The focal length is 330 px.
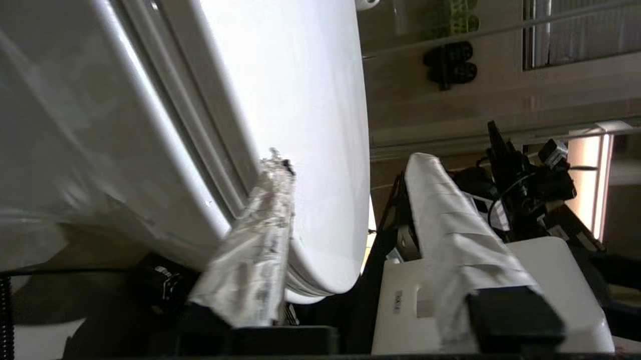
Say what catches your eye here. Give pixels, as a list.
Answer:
- lid (300, 100)

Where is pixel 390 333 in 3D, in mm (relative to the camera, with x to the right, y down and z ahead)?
(90, 196, 426)

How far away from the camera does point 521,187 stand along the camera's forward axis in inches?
25.22

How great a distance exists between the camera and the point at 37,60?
0.164 metres

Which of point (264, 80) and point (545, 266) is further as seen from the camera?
point (545, 266)

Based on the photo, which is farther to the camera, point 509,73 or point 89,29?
point 509,73

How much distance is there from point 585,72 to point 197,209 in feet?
6.181

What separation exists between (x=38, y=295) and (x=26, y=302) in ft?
0.050

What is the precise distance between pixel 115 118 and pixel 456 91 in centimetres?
174.9

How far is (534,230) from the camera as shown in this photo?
67.2 cm

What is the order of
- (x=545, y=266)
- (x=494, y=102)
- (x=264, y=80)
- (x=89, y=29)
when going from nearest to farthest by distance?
(x=89, y=29) < (x=264, y=80) < (x=545, y=266) < (x=494, y=102)

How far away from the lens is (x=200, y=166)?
0.182 metres

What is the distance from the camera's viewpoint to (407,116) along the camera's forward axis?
178.1 centimetres

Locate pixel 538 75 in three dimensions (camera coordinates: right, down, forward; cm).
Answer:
(102.7, -51.8, 153.2)

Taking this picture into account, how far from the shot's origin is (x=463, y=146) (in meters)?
1.284

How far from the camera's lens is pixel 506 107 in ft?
5.272

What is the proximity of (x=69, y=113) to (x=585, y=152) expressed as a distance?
185.4 cm

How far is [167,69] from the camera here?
0.150 m
